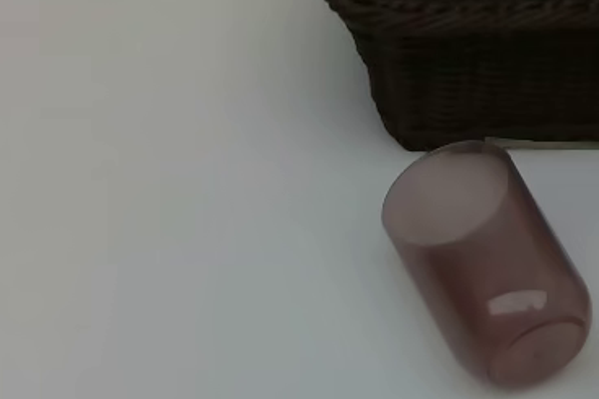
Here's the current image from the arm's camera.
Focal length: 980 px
### A vertical line starts at the photo's centre and slides sideways. To reach a side edge without ever crossing the mauve cup, which way should it slide, left or right?
Left

### If this photo were printed as a transparency, would the mauve cup appear on the left or right when viewed face-up?
Right

